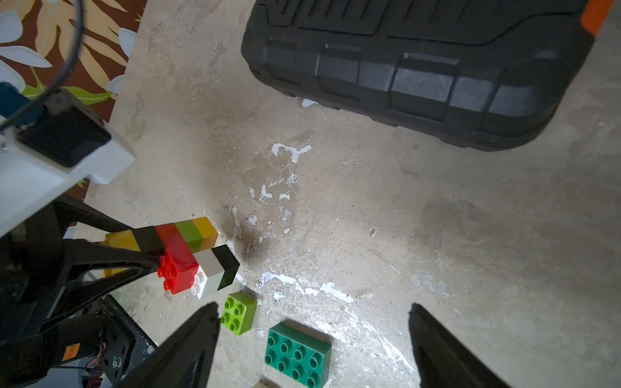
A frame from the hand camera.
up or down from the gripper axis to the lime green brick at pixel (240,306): Down.
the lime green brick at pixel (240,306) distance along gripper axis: 10.6 cm.
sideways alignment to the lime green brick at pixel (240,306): 8.0 cm to the left.
